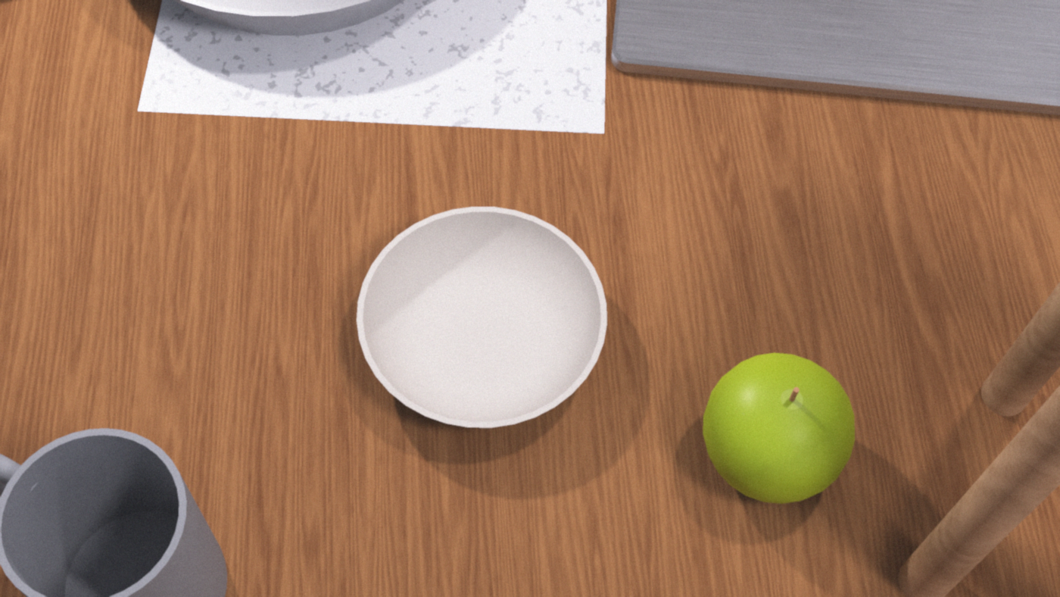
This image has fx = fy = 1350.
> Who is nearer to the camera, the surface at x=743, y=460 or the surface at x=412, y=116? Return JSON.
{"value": "surface at x=743, y=460"}
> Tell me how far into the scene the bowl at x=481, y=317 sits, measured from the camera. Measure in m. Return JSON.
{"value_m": 0.689}
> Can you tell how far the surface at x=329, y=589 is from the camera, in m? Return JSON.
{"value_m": 0.624}
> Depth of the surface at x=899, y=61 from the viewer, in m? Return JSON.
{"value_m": 0.765}
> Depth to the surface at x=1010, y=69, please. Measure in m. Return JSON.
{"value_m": 0.764}
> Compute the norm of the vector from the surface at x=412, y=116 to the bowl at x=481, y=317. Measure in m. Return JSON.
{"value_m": 0.134}
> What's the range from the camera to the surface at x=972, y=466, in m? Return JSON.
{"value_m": 0.661}
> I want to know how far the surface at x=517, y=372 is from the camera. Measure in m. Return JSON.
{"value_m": 0.674}
